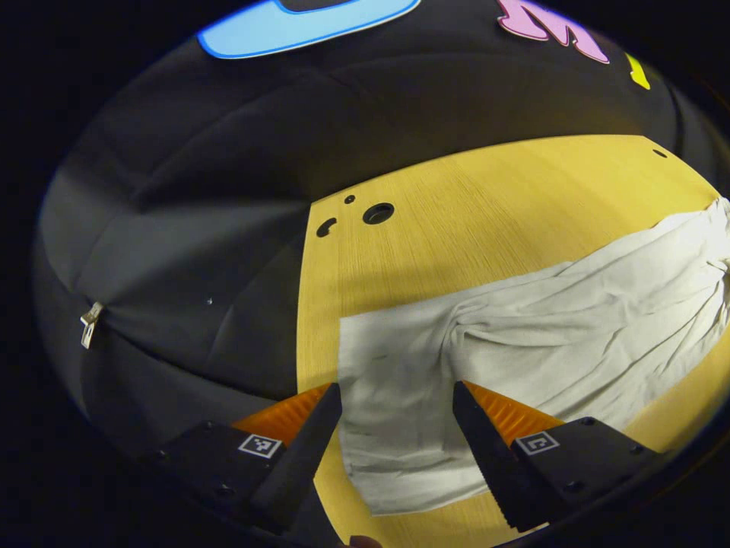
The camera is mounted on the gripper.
How far apart, point to point, are the white trousers at (563, 319) and the yellow wooden counter at (487, 197) in mm? -> Roughly 231 millimetres.
How far is point (487, 245) from point (381, 275) in mm? -> Looks like 134 millimetres.
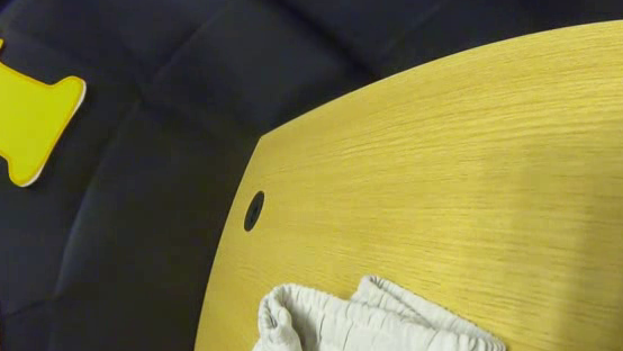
How far apart, point to point, are point (229, 191) and point (490, 16) in mm? -> Roughly 472 millimetres.
How far is point (597, 297) from point (197, 169) in mm? -> Looks like 520 millimetres.
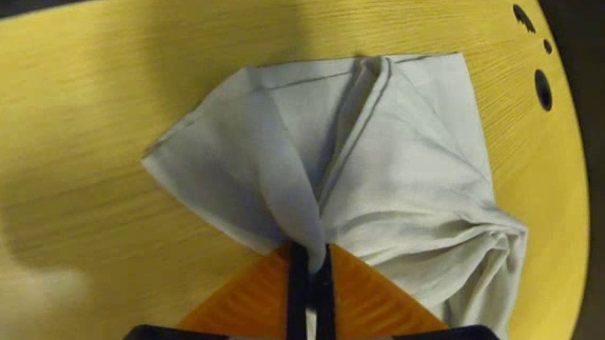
How far apart, point to point, are point (168, 144) and the wooden table at (39, 139) in mm? -> Roughly 55 millimetres.
How far is point (191, 75) from point (225, 148) in mm? -> Looks like 39 millimetres.
